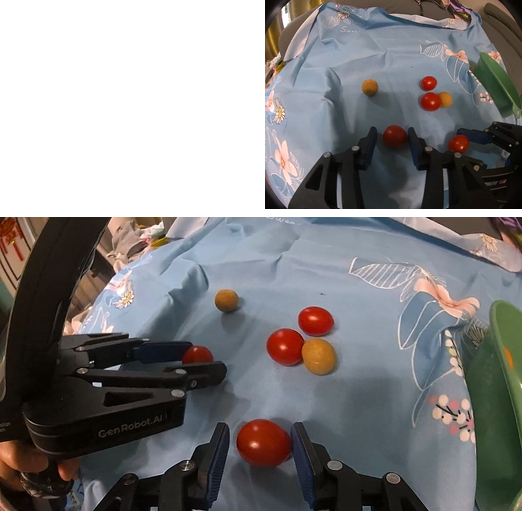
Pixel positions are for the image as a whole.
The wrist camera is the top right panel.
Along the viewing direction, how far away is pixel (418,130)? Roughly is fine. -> 13 cm.
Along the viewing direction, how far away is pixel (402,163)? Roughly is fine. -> 11 cm.
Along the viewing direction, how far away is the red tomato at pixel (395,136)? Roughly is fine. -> 10 cm.
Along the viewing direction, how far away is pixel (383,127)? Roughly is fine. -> 13 cm.
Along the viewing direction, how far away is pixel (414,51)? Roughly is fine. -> 19 cm.
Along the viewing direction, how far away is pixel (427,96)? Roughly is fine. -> 13 cm.
